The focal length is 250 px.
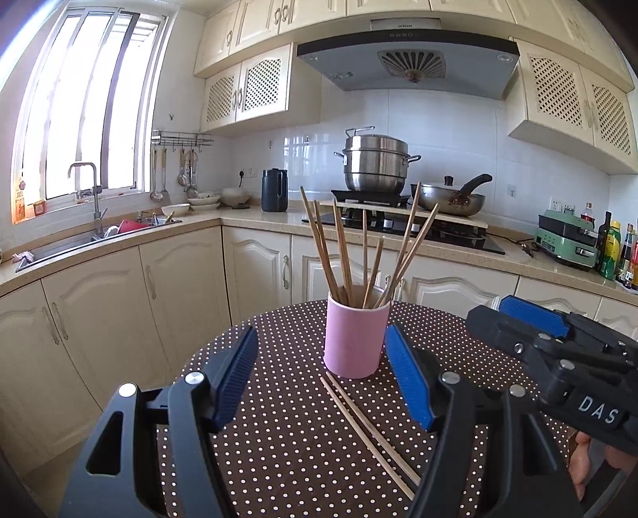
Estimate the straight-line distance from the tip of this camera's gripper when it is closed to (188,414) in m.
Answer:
0.09

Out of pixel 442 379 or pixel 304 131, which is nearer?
pixel 442 379

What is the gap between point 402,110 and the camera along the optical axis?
1066 millimetres

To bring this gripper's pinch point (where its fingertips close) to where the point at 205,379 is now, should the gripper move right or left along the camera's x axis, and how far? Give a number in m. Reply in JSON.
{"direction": "left", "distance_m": 0.040}

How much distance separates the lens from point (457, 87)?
0.84 m

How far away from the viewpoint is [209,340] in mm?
1125

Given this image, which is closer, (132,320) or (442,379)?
(442,379)

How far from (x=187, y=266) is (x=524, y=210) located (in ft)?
5.36

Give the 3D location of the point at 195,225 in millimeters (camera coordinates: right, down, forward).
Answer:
(-538, -175, 945)

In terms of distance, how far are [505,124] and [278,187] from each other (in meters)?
1.25

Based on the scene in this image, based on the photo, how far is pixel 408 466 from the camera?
0.17 metres

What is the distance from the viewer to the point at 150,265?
0.77 metres

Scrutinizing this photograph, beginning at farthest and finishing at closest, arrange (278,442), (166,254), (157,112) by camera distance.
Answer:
(157,112) > (166,254) > (278,442)

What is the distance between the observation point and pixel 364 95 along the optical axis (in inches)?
44.28

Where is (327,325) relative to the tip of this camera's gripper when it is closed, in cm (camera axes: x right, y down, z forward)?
(0.9, 4.3, 18.1)

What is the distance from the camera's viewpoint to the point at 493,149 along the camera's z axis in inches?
35.44

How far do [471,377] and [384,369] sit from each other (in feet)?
0.46

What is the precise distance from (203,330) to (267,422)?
100.3cm

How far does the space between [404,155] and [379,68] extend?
48.1cm

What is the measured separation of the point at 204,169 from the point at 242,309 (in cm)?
102.6

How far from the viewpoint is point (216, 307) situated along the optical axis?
114.4 centimetres

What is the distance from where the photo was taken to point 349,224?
2.985 feet

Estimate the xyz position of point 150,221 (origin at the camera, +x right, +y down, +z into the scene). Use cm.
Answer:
(-90.0, -23.7, 105.2)

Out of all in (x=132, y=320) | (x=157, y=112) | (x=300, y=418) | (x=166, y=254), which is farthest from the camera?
(x=157, y=112)

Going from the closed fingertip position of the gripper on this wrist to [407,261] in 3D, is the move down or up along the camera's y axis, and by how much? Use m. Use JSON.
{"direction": "up", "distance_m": 0.040}

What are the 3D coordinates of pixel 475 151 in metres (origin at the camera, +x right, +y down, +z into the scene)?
(0.778, -0.575, 0.951)

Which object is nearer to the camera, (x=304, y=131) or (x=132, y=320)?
(x=132, y=320)
